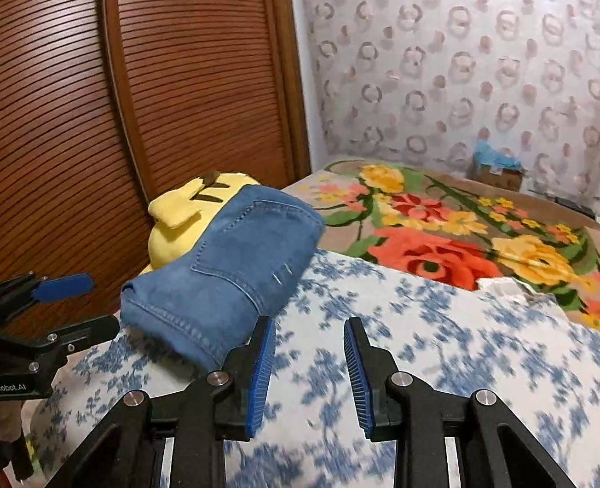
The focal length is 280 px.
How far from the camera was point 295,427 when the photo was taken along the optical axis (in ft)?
0.649

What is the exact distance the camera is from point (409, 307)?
282mm

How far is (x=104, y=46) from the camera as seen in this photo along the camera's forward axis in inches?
19.57

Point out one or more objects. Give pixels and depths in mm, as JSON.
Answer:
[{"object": "jeans", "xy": [229, 271], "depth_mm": 287}, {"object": "sheet", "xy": [450, 354], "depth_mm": 228}]

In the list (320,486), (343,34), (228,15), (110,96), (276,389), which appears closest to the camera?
(320,486)

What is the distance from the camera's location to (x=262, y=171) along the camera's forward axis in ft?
3.721

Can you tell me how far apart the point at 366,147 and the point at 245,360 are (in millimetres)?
2083

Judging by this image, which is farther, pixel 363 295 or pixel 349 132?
pixel 349 132

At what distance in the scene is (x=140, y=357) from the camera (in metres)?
0.266

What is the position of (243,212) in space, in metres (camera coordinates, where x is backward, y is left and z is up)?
(-0.363, 0.071, 0.040)

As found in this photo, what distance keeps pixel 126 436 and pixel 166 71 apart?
2.925 ft

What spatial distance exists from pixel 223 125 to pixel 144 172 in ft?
1.075

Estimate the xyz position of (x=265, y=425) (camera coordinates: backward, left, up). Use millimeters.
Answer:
(-202, 29, -146)

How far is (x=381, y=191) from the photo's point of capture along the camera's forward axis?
1.078 metres

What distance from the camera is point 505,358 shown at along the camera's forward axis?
20.7 cm

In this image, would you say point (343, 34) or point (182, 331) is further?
point (343, 34)

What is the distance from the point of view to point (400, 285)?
310 millimetres

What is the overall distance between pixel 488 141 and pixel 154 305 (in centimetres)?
190.2
